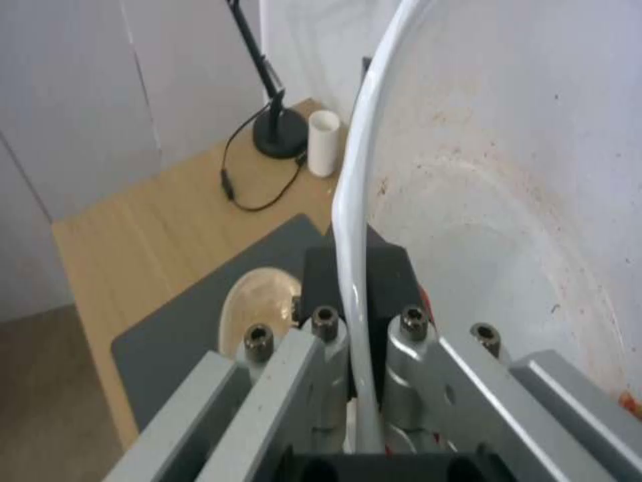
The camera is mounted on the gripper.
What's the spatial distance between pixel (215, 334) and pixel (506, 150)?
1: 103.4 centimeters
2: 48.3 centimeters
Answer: 2
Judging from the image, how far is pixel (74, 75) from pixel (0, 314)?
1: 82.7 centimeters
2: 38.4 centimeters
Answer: 1
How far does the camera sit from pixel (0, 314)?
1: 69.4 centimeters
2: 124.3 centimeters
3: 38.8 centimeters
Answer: 2
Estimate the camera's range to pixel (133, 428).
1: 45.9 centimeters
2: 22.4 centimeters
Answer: 1
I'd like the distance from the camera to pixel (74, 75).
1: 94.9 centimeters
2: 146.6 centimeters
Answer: 1
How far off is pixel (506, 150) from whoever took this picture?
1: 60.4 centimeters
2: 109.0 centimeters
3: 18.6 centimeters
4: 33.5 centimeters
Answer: 3
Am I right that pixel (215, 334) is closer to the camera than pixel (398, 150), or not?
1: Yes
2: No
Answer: 2
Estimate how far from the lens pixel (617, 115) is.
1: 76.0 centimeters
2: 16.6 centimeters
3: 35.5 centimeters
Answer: 2
